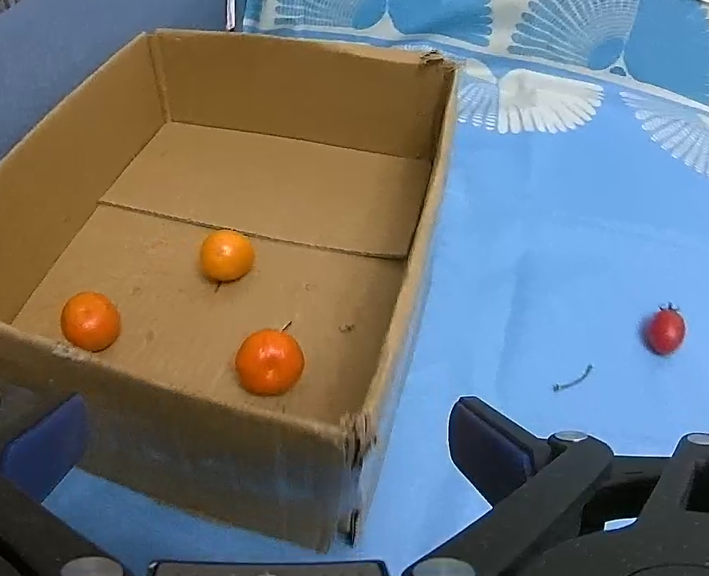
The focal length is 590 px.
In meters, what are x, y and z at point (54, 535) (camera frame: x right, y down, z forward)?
(-0.035, 0.030, 0.061)

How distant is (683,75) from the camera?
628mm

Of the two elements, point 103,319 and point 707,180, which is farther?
point 707,180

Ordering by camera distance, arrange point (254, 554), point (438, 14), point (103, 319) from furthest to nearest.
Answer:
point (438, 14)
point (103, 319)
point (254, 554)

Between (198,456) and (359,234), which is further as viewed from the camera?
(359,234)

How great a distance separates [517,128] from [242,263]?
35.2 centimetres

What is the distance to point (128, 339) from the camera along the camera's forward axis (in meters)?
0.384

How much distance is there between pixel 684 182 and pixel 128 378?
1.833 ft

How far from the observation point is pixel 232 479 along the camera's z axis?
28.3 cm

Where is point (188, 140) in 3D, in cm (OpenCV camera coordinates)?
(-15.4, -13.9, 53.6)

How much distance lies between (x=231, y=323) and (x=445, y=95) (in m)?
0.245

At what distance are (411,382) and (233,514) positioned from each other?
0.152 m

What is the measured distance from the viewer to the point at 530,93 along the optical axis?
64.5 centimetres

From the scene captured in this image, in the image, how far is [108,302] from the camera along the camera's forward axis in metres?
0.368

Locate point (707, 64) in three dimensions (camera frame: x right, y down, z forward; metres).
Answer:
(0.447, -0.263, 0.609)

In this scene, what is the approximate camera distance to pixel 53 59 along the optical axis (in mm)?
439

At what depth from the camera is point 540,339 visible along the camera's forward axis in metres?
0.429

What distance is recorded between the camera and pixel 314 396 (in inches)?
14.24

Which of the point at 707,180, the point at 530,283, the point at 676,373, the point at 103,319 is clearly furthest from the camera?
the point at 707,180

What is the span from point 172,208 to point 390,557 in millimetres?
319

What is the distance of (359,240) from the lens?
455mm

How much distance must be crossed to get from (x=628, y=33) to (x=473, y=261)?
39.1 cm

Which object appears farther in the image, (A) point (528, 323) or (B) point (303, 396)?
(A) point (528, 323)
